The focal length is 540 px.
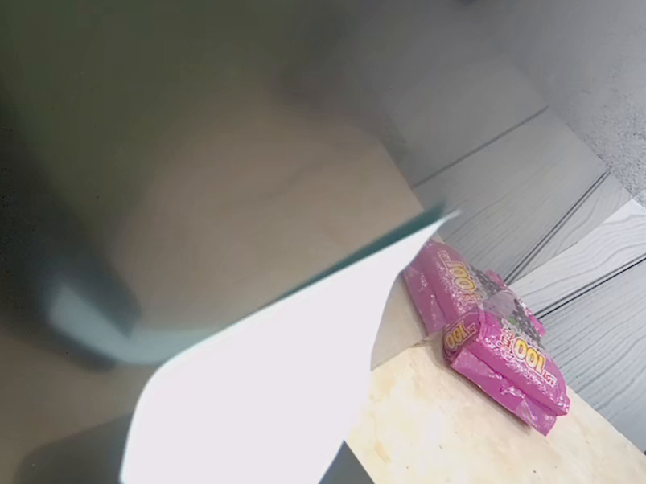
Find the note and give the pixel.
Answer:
(253, 399)

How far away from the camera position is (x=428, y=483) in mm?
521

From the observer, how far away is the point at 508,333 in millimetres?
674

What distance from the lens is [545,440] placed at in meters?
0.693

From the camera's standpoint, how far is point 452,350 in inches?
26.28

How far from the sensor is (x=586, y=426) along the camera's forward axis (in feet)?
2.543

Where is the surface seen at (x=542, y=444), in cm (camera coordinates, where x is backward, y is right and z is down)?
(-68.6, 22.6, 20.5)

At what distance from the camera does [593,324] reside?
0.856 meters

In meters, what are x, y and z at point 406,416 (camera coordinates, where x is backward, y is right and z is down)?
(-0.560, 0.070, 0.153)

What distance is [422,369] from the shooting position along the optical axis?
627mm

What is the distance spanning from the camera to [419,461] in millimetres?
531
